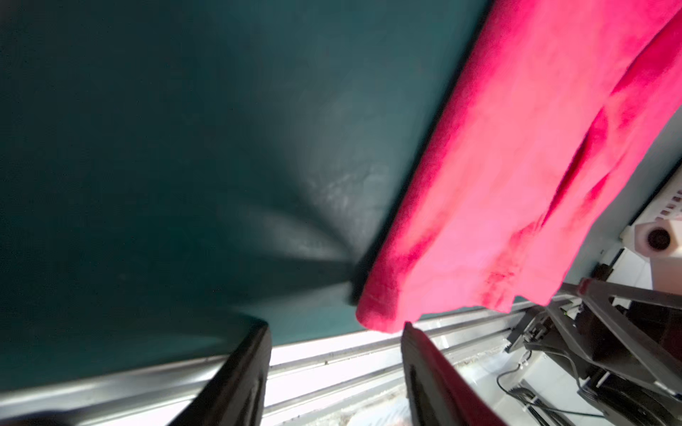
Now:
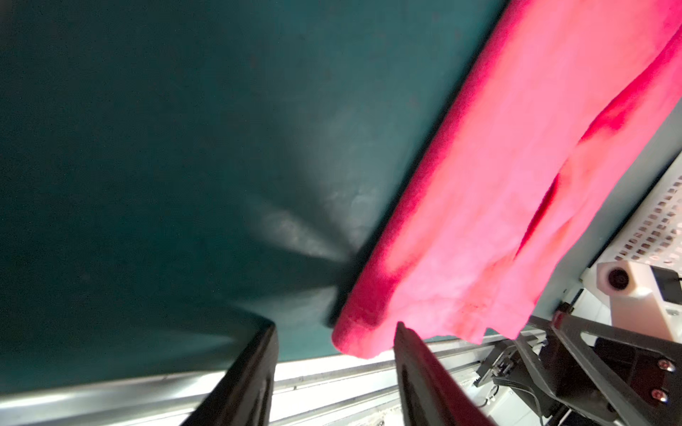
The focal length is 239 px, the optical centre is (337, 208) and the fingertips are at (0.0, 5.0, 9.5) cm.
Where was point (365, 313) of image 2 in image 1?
[387, 290]
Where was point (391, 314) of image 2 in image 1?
[413, 290]
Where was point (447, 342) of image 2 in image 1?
[475, 312]
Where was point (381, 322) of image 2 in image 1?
[403, 298]
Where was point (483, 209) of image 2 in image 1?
[504, 176]
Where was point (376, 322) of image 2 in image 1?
[398, 298]
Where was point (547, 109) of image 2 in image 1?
[574, 58]
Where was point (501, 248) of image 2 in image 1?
[527, 213]
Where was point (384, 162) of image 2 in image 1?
[391, 139]
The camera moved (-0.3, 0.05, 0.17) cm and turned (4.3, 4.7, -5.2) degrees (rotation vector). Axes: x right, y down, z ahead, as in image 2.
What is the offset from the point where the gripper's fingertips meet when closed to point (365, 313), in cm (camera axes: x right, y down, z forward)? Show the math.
In image 1: (387, 290)
Lens distortion: small
Without the rotation = (387, 290) rotated by (-4.3, -4.7, 5.2) degrees = (359, 313)
Parallax in x = 359 - 365 = -6 px, too small to triangulate
Estimated depth: about 10.5 cm
Right of the camera: about 1.2 cm
Down from the camera: about 4.4 cm
Offset = (right, down, depth) - fingertips = (1.2, 4.4, 10.5) - (0.0, 5.0, 9.5) = (1.2, -0.6, 1.0) cm
Between the fingers? maybe
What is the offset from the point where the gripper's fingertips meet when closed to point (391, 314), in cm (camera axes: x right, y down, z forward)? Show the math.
In image 1: (413, 290)
Lens distortion: small
Without the rotation = (413, 290) rotated by (-4.3, -4.7, 5.2) degrees = (385, 314)
Parallax in x = 385 - 391 = -6 px, too small to triangulate
Estimated depth: about 11.3 cm
Right of the camera: about 2.5 cm
Down from the camera: about 4.7 cm
Offset = (right, down, depth) - fingertips = (2.5, 4.7, 11.3) - (0.0, 5.0, 9.5) = (2.5, -0.3, 1.8) cm
Between the fingers? no
